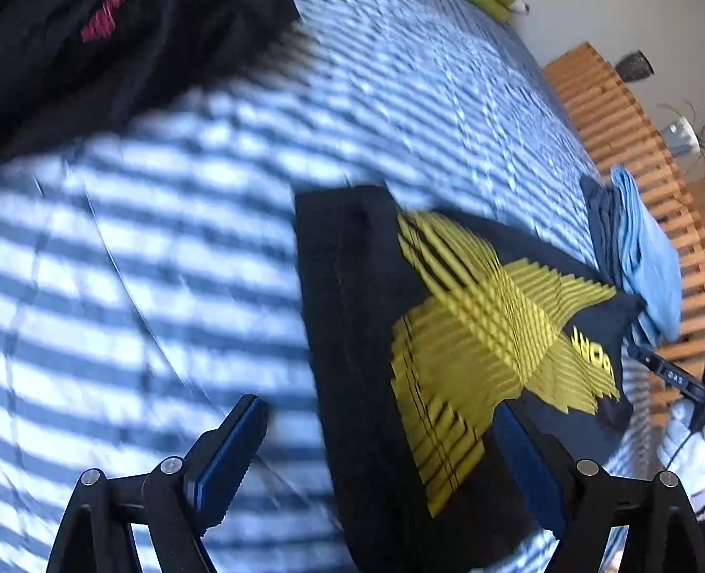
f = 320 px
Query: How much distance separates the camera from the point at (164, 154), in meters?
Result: 0.123 m
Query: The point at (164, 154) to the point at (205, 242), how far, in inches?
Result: 2.0 in
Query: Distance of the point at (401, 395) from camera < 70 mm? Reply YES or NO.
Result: NO
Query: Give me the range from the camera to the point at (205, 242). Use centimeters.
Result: 12.6 cm
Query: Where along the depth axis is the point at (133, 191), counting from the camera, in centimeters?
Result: 11.3 cm
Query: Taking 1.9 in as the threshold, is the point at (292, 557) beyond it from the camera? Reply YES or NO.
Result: YES
